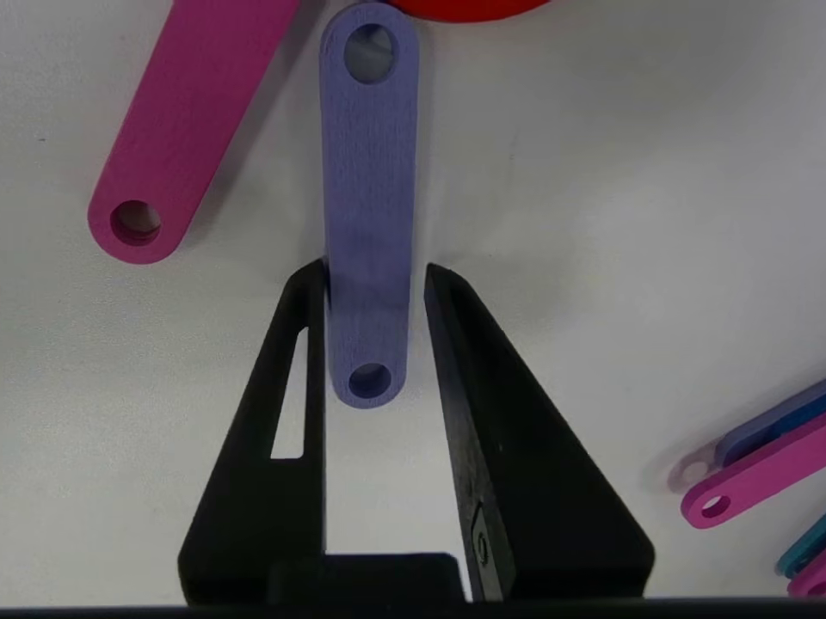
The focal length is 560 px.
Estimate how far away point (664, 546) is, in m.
0.182
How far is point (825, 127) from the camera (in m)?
0.121
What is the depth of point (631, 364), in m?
0.143
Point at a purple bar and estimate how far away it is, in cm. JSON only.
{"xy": [368, 198], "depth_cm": 10.5}
